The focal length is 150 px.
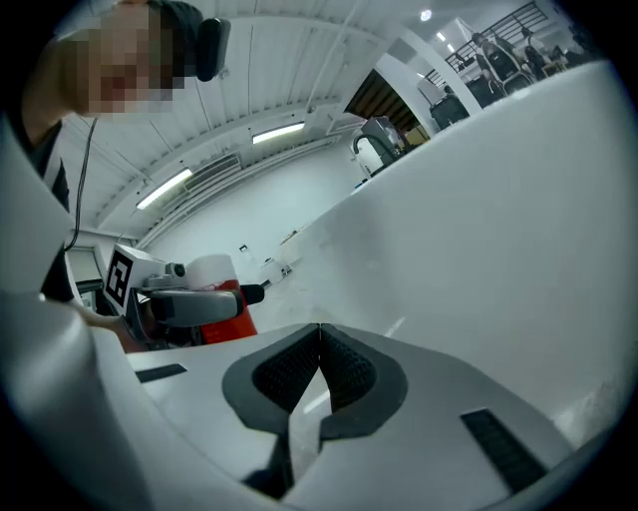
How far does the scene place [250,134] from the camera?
2.483 m

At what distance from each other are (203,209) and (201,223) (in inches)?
13.99

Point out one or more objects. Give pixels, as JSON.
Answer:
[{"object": "bathtub wall", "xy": [499, 231]}, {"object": "bottle", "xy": [214, 284]}]

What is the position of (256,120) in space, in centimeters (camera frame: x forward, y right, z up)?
(204.3, -111.9, 230.4)

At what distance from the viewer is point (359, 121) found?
3.839 meters

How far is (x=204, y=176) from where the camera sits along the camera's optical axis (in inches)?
97.86

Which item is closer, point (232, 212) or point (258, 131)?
point (258, 131)

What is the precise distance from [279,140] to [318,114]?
45.75 inches

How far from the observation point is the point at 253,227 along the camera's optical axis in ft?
11.629

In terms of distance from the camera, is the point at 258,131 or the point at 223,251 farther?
the point at 223,251

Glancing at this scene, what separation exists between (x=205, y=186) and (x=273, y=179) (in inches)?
67.14

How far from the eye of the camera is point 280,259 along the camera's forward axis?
3741 millimetres

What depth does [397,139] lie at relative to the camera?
2722mm

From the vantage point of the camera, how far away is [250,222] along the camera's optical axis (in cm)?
352.1

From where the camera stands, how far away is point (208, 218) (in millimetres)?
3182

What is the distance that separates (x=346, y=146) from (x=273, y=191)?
3047mm

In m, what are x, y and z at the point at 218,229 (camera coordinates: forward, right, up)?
(3.263, -2.477, 0.540)

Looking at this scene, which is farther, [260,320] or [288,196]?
[288,196]
